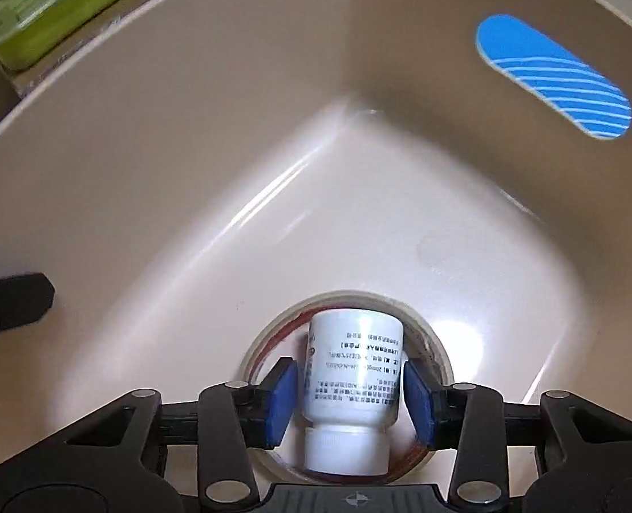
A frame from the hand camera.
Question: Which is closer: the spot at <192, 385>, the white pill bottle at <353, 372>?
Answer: The white pill bottle at <353, 372>.

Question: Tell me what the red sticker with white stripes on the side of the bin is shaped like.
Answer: The striped sticker is blue, and it's a rounded oblong.

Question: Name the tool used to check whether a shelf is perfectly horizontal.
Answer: A spirit level

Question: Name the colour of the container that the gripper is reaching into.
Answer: The container is beige.

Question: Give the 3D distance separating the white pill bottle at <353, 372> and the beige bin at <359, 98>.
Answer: Roughly 15.5 cm in a straight line.

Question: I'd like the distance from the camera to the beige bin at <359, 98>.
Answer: Roughly 22.6 cm from the viewpoint.

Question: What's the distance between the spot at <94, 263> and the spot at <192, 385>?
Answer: roughly 7.0 cm

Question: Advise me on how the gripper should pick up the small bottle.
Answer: Close the fingers gently on opposite sides of the bottle's body, then lift it straight up without squeezing too hard.

